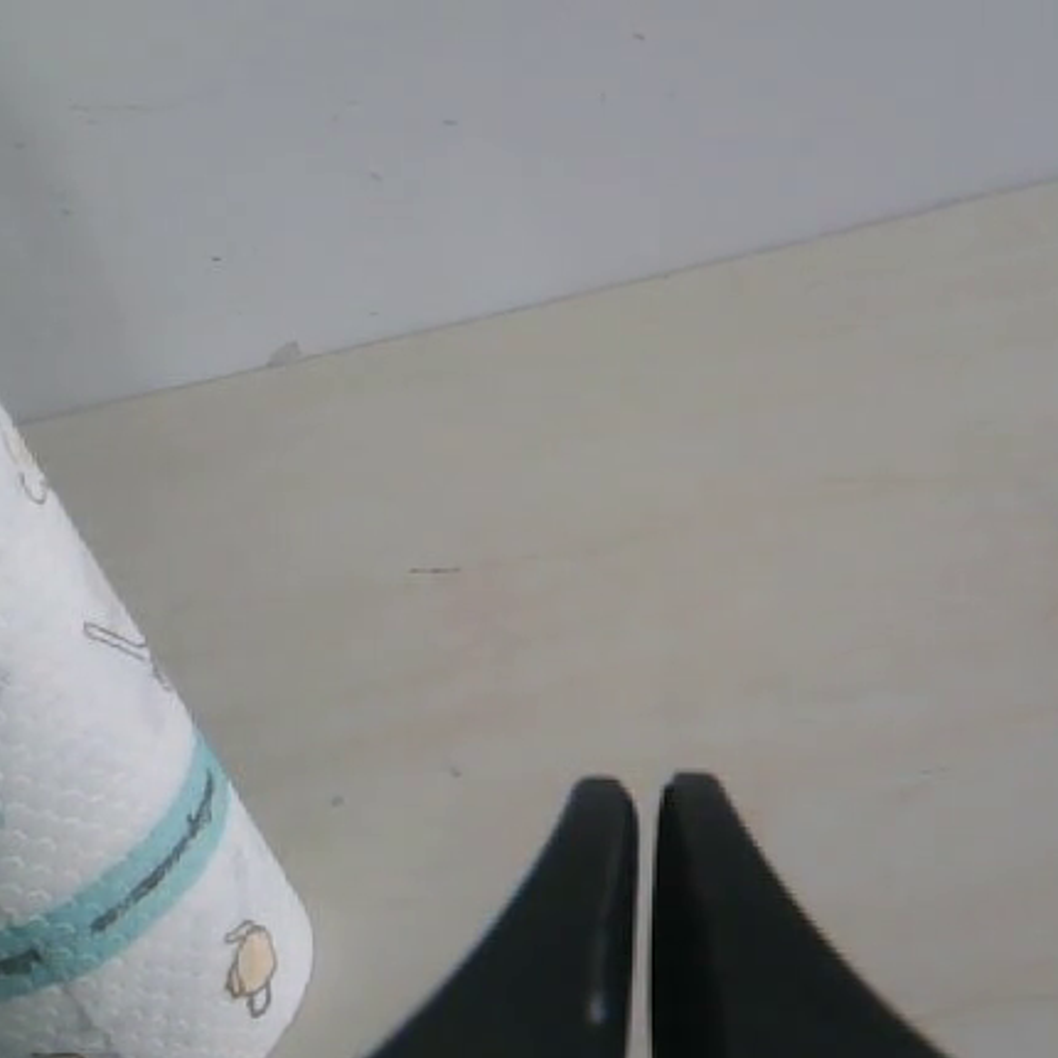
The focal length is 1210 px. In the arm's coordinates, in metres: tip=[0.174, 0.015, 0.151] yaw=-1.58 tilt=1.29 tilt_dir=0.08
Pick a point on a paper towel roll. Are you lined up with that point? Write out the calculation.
Paper towel roll: pixel (82, 896)
Where the gripper would land if lowered straight down: below the picture
Gap right in the picture: about -0.154 m
Gap up in the picture: about 0.091 m
Picture right, in the arm's axes = (cos(yaw), sin(yaw)) = (cos(-1.58), sin(-1.58)) = (-0.009, -1.000)
Picture up, in the arm's axes = (-sin(yaw), cos(yaw)) = (1.000, -0.009)
Move = gap right * picture right + gap up * picture up = -0.154 * (-0.009, -1.000) + 0.091 * (1.000, -0.009) = (0.092, 0.153) m
Target = tip + move = (0.174, 0.015) + (0.092, 0.153) = (0.266, 0.168) m
Distance to move = sqrt(0.092^2 + 0.153^2) = 0.179 m
Lined up (within 0.02 m)? 0.179 >= 0.02, so no
